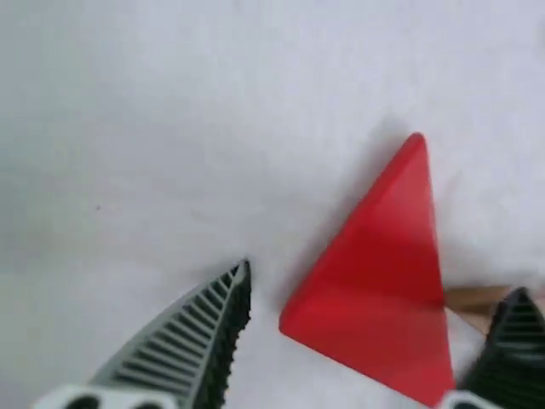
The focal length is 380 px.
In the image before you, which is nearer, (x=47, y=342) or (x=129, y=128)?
(x=129, y=128)

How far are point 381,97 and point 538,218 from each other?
0.065 meters

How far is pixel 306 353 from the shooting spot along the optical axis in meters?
0.135

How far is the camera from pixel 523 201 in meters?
0.117

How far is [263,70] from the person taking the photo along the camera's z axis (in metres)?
0.099

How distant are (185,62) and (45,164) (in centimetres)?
4.7

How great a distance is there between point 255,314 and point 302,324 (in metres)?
0.017

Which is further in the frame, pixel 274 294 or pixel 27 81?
pixel 274 294

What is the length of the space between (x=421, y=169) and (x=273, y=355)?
80 millimetres

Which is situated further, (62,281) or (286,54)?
(62,281)

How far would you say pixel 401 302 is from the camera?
0.396 ft

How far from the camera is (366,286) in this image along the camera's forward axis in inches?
4.62

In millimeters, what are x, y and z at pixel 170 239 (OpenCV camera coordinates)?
(-30, 11, 115)

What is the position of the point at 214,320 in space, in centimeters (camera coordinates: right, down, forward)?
(-1.5, 3.0, 9.8)

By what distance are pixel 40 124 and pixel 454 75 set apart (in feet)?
0.359

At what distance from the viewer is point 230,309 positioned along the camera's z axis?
10.1 centimetres

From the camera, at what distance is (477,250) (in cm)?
12.2

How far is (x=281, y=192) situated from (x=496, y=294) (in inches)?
2.92

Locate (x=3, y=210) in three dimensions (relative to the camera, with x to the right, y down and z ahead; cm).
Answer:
(-7.6, 0.2, 10.9)

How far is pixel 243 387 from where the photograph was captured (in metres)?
0.139

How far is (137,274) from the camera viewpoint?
0.391 ft
